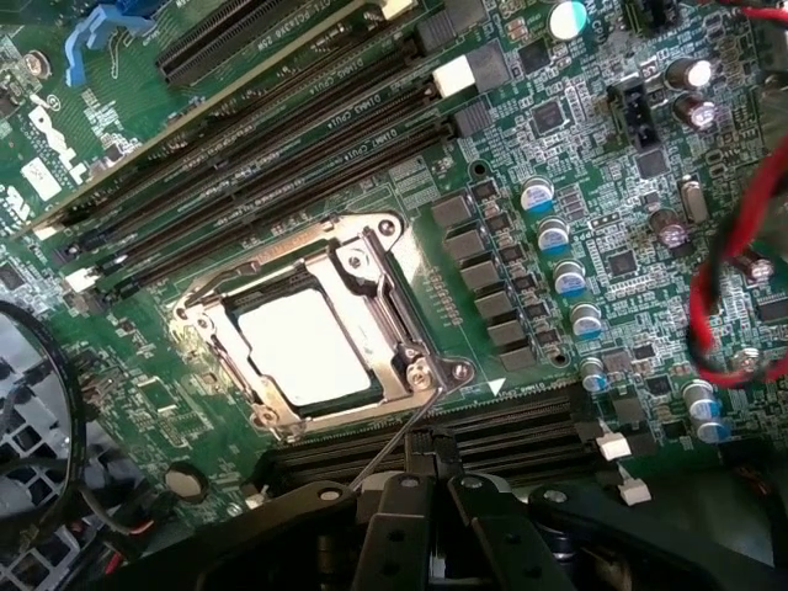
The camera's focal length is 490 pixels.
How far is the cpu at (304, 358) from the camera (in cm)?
18.1
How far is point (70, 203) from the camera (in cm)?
14.9
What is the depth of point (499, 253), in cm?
14.3
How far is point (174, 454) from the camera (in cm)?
23.8
